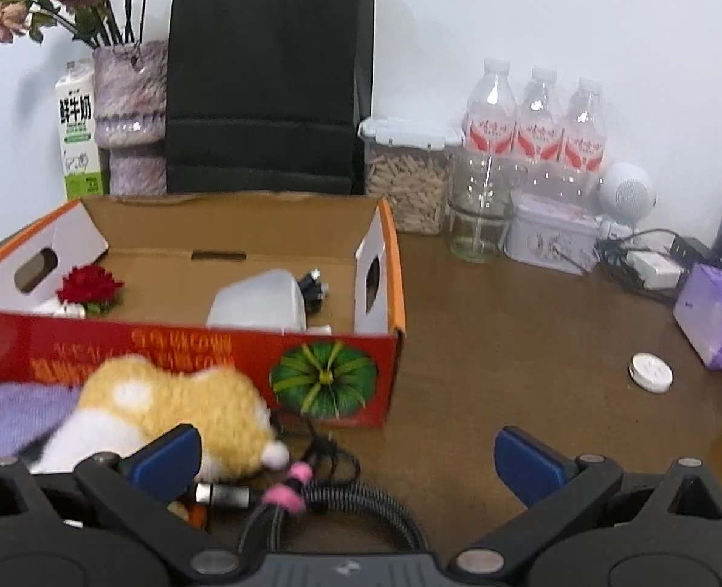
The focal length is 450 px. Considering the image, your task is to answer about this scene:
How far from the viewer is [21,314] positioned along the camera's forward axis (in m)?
0.22

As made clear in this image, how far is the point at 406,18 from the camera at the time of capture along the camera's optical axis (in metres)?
0.51

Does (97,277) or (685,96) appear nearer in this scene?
(97,277)

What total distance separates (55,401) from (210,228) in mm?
263

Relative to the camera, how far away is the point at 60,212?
14.83 inches

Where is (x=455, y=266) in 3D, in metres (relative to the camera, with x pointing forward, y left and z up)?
(0.470, -0.099, 0.029)

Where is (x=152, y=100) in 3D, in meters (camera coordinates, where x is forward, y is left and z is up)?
(0.522, 0.275, 0.262)

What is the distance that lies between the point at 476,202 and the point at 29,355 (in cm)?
44.7

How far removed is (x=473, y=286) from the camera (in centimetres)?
43.5

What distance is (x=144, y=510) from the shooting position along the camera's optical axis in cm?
6.4

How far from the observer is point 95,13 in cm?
43.3

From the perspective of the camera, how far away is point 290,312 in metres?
0.28

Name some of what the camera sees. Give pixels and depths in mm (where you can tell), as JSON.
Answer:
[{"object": "plush toy", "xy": [166, 412], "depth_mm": 183}, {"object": "white round lid", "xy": [650, 371], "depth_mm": 313}, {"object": "coiled cable", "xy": [324, 497]}, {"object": "cardboard box", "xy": [179, 351], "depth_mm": 228}, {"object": "translucent plastic container", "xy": [260, 303], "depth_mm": 283}]

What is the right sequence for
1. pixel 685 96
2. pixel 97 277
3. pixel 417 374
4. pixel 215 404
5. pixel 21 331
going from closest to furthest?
pixel 215 404, pixel 21 331, pixel 417 374, pixel 97 277, pixel 685 96

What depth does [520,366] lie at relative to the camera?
32.5 centimetres

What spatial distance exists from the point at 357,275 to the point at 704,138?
21.51 inches

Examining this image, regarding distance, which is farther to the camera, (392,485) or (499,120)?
(499,120)

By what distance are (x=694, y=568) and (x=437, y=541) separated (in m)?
0.17
